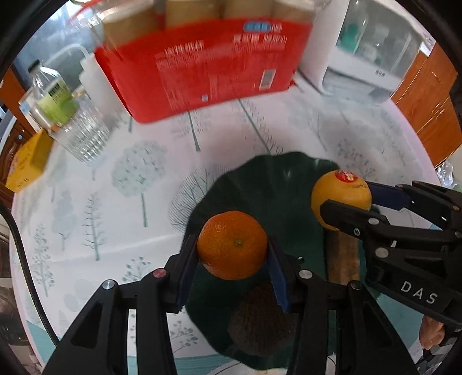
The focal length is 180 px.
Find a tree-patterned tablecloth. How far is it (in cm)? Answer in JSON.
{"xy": [115, 202], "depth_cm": 19.6}
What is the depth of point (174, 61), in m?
0.150
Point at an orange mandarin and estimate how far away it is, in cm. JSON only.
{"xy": [232, 245], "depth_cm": 9.7}
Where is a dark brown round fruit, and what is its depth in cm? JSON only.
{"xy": [260, 320], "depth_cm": 10.4}
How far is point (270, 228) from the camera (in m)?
0.180
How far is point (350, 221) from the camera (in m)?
0.091
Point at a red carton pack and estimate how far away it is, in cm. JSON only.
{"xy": [202, 63], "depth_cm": 16.8}
